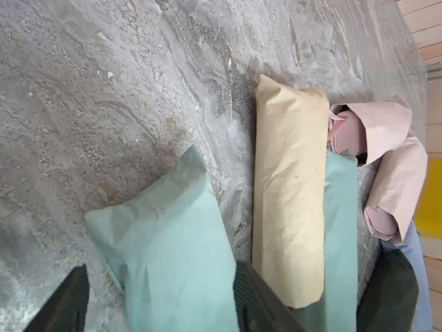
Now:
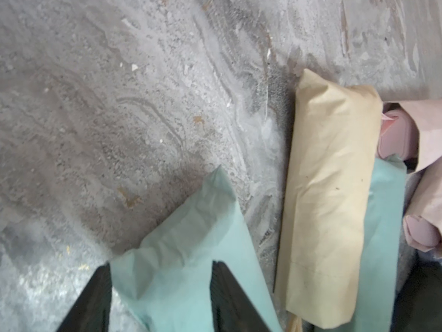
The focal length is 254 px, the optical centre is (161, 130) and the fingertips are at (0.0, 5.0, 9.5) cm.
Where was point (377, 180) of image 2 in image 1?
[332, 171]
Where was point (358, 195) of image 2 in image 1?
[314, 181]
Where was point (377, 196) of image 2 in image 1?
[333, 185]
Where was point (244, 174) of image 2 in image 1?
[215, 171]
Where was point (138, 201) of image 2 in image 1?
[118, 196]
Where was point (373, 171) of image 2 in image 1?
[327, 162]
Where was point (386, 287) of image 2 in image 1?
[349, 270]
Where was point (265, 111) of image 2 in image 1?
[230, 113]
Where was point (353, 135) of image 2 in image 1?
[305, 128]
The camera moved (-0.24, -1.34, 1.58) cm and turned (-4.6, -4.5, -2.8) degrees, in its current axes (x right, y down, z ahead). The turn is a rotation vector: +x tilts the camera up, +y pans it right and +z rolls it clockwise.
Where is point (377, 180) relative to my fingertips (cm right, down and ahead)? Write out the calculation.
In image 1: (332, 171)
Lens distortion: small
Corrected for the turn = (332, 171) rotated by (4.6, 4.5, 2.8) degrees = (359, 161)
Disparity in y = 161 - 180 = -19 px
Pixels from centre = 161 - 130 = 31 px
Depth = (focal length · move down - pixels from centre · move ahead) / disparity = (254 · (-1.34) - 31 · 1.58) / (-19) = (-340.36 - 48.98) / (-19) = -389.34 / (-19) = 20.5 cm
Right of the camera ≈ 17.5 cm
Down from the camera ≈ 3.8 cm
From the fingertips = (right, down, depth) - fingertips = (17.5, 3.8, 20.5) - (0.0, 5.0, 9.5) = (17.5, -1.2, 11.0) cm
Between the fingers? no
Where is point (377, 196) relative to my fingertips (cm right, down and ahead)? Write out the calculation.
In image 1: (333, 185)
Lens distortion: small
Corrected for the turn = (333, 185) rotated by (4.6, 4.5, 2.8) degrees = (358, 176)
Disparity in y = 176 - 196 = -20 px
Pixels from centre = 176 - 130 = 46 px
Depth = (focal length · move down - pixels from centre · move ahead) / disparity = (254 · (-1.34) - 46 · 1.58) / (-20) = (-340.36 - 72.68) / (-20) = -413.04 / (-20) = 20.7 cm
Right of the camera ≈ 17.7 cm
Down from the camera ≈ 5.0 cm
From the fingertips = (right, down, depth) - fingertips = (17.7, 5.0, 20.7) - (0.0, 5.0, 9.5) = (17.7, 0.0, 11.2) cm
Between the fingers? no
